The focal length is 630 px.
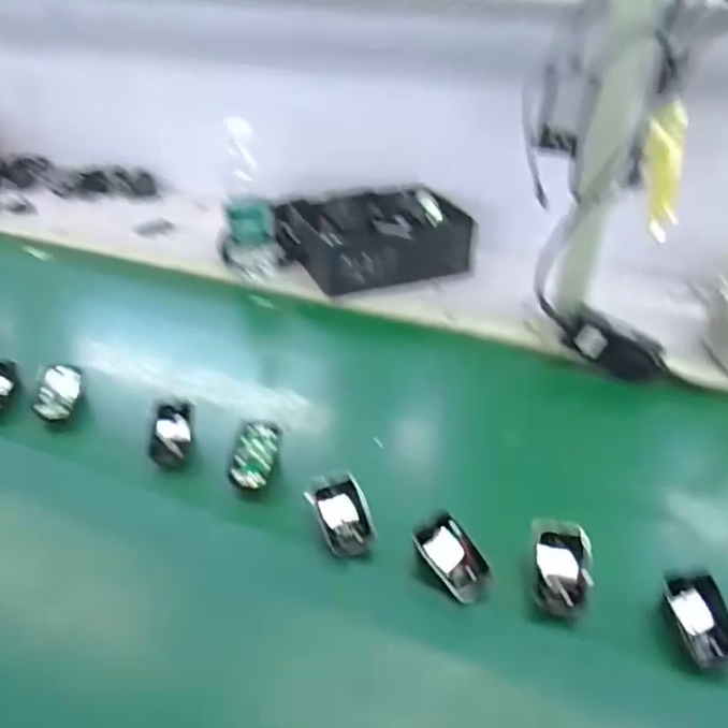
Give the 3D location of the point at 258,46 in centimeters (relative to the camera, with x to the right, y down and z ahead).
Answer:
(-24.6, -73.7, 146.0)

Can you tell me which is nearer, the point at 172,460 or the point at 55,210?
the point at 172,460

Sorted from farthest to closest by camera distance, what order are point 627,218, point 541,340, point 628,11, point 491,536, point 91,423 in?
point 627,218 → point 491,536 → point 541,340 → point 91,423 → point 628,11

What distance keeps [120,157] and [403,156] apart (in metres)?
0.723

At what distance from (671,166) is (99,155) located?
161.0 cm

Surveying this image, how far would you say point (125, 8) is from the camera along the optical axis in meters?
1.416

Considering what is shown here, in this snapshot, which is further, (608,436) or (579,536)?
(608,436)

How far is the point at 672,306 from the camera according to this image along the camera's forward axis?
1.073 meters

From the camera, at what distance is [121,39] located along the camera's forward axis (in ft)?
4.785

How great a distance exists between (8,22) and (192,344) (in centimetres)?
99.5

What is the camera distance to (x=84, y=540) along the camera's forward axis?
644 mm

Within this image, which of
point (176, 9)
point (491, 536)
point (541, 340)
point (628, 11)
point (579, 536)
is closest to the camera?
point (579, 536)

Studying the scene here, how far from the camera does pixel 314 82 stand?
4.903 feet

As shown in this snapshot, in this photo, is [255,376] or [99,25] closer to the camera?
[255,376]

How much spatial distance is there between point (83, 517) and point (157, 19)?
1223mm

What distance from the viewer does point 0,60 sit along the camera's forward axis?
1479mm

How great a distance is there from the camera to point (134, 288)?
103.9 centimetres

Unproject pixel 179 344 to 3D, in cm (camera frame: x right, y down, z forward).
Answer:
(-30.5, -3.3, 104.0)

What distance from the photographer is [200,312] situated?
40.83 inches

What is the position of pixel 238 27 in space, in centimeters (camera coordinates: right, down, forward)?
(-28.6, -76.9, 143.5)

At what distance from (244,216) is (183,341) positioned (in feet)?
0.821

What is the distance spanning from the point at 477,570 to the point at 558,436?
1.568ft

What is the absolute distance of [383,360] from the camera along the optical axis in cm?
110.2
